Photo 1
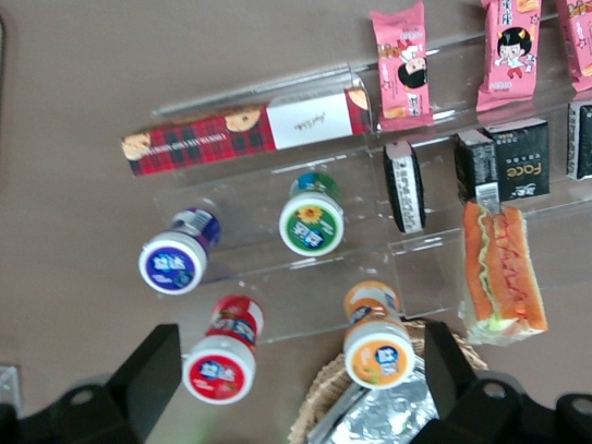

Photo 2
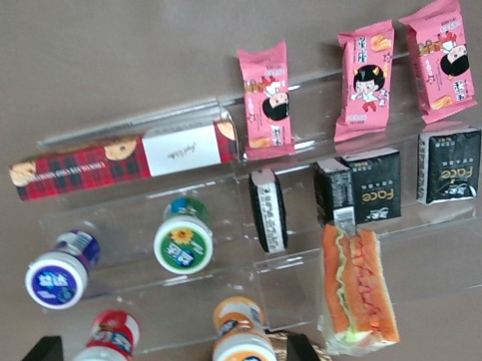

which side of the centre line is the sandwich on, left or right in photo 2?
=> right
